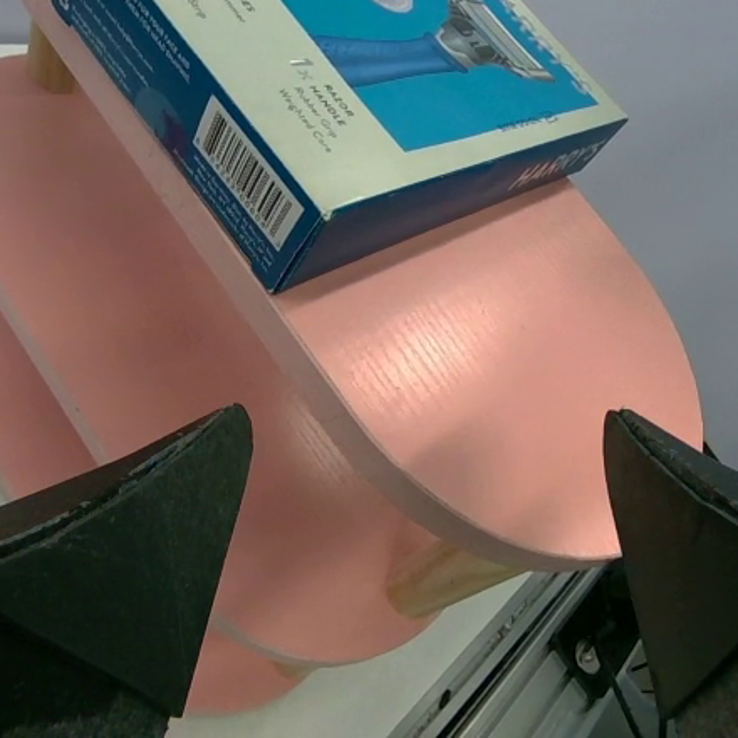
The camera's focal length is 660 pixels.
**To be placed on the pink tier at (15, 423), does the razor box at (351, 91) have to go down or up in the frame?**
down

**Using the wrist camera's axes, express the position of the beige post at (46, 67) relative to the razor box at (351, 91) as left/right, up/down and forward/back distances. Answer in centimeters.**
left 20.1; up 8.4; forward 18.3

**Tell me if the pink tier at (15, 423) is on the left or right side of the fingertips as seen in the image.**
left

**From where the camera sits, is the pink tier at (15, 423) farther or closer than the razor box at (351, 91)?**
farther

